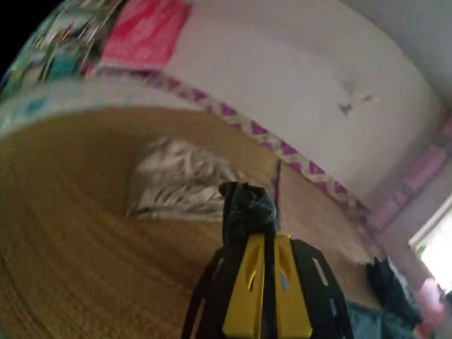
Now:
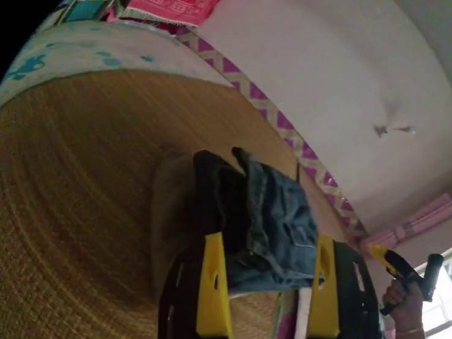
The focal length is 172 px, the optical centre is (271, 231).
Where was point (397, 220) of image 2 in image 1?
[393, 187]
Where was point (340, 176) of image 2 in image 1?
[324, 163]
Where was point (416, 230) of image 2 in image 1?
[415, 190]
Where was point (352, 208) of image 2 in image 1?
[346, 189]
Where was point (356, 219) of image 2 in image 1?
[353, 199]
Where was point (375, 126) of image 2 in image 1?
[341, 106]
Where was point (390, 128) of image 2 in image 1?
[354, 103]
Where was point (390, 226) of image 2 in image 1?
[389, 195]
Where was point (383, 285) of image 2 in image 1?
[401, 254]
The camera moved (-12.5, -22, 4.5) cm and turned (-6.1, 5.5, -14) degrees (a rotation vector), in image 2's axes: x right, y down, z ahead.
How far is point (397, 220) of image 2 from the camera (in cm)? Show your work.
Same point in image 1: (393, 187)
Lens distortion: too large to triangulate
Depth ≈ 182.1 cm
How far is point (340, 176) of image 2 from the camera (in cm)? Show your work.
Same point in image 1: (324, 163)
Lens distortion: too large to triangulate
Depth ≈ 169.9 cm
